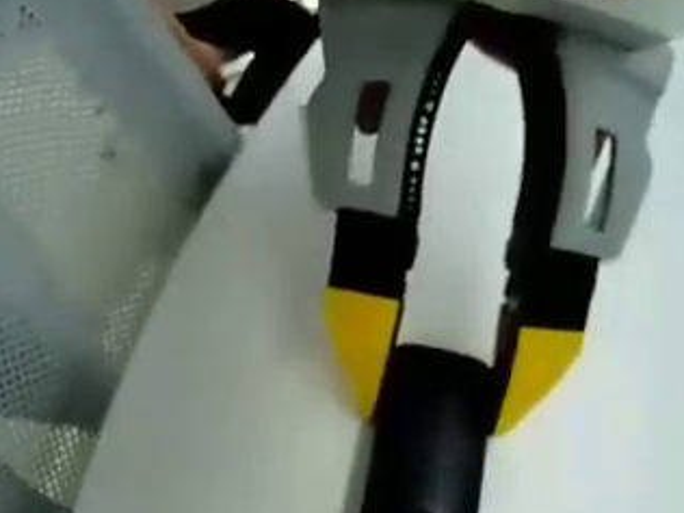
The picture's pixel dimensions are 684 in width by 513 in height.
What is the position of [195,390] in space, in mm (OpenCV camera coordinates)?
(-54, 47, 155)

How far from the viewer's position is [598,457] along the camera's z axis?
14.1 cm

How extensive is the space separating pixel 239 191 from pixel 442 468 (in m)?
0.148

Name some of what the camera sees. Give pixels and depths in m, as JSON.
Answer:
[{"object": "remote", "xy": [421, 475], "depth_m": 0.129}]

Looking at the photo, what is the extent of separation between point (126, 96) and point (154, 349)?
0.118 m

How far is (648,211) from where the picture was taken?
0.216 metres

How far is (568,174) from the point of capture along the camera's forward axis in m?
0.107

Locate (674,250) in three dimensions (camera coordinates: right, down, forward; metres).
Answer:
(0.178, -0.015, 0.202)

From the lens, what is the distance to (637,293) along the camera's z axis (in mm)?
184

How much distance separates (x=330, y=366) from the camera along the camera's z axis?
6.35 inches

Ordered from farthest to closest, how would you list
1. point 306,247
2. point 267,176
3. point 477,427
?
1. point 267,176
2. point 306,247
3. point 477,427

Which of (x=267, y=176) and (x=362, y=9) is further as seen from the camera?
(x=267, y=176)

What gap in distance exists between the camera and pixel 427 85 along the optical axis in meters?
0.110

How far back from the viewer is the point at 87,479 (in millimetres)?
134

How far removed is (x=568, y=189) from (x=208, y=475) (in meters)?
0.142

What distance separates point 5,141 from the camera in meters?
0.146

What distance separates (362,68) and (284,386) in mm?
108

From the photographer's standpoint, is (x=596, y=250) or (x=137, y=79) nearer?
(x=596, y=250)
